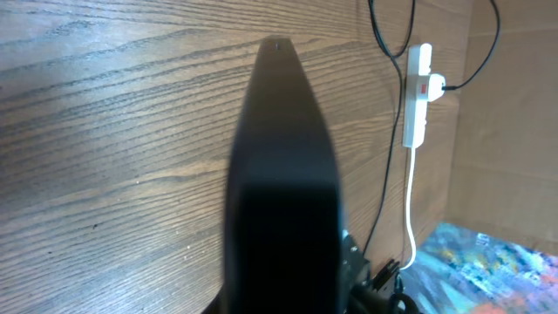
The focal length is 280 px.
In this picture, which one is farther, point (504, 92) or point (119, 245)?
point (504, 92)

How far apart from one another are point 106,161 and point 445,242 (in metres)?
1.140

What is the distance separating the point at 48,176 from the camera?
19.4 centimetres

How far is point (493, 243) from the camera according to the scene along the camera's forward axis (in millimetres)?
928

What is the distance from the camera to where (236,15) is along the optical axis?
0.275 meters

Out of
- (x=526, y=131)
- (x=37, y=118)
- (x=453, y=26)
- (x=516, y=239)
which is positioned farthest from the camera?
(x=516, y=239)

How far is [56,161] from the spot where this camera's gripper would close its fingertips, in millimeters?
187

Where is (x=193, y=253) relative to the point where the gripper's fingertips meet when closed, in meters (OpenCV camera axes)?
(-0.087, 0.064, 0.192)

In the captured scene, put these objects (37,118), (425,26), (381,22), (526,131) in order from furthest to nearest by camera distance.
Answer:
(526,131)
(425,26)
(381,22)
(37,118)

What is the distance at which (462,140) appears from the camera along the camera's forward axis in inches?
33.92

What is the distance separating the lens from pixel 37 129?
18.6 cm

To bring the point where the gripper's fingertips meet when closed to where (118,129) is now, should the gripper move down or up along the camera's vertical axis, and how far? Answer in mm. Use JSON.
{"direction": "up", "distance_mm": 56}

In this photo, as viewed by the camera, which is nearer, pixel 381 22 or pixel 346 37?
pixel 346 37

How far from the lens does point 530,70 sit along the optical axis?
72.4 centimetres

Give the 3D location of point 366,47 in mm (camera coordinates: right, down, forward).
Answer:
(137, -174, 445)

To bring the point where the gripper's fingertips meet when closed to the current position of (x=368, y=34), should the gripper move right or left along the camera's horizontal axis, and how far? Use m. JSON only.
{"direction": "right", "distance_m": 0.140}

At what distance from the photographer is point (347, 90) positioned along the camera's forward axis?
1.402 ft

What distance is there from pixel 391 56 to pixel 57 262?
53.1cm

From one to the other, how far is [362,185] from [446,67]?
44.4 cm

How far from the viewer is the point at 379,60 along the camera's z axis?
48.1cm

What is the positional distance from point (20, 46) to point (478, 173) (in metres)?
1.026

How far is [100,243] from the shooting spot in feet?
0.737

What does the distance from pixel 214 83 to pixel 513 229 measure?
38.28 inches

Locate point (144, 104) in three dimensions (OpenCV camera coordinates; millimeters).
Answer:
(-110, -44, 229)

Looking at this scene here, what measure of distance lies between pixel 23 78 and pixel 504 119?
0.994 metres

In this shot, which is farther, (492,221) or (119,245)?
(492,221)

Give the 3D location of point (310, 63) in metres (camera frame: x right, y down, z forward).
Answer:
(0.040, -0.120, 0.360)
